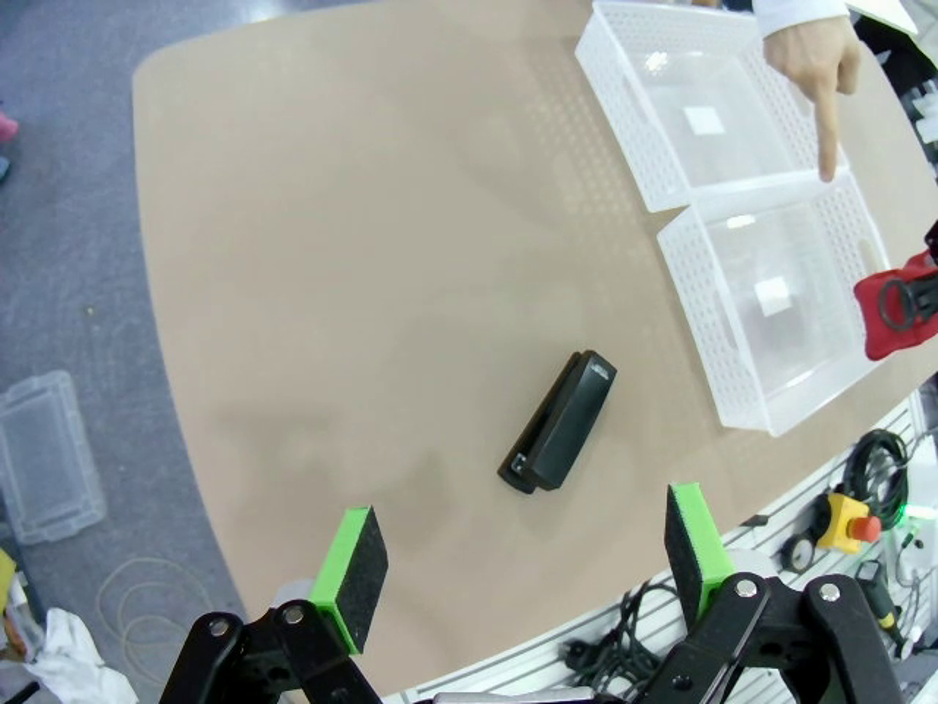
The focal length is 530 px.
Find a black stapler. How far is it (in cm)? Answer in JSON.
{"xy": [545, 451], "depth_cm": 36.9}
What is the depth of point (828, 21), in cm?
27.8
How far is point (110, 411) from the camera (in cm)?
108.0
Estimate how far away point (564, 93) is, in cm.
47.5
